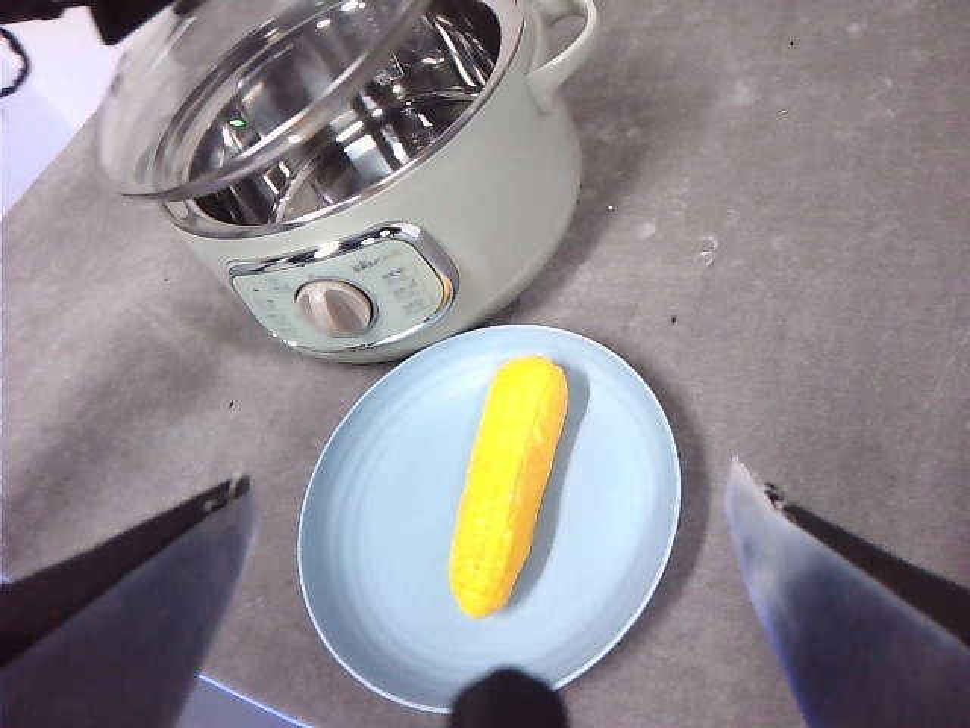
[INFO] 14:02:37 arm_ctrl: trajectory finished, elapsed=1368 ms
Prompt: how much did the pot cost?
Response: Can't tell the pot's price from a photo.

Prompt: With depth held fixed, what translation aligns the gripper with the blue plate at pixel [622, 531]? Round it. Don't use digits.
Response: Six centimetres right, twelve centimetres down

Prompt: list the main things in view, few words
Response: pot with glass lid, plate, corn, gripper fingers

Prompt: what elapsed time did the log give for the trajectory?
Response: 1368 ms

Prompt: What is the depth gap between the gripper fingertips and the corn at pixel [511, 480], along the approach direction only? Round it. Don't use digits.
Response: Sixteen centimetres

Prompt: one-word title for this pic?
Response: Cooking

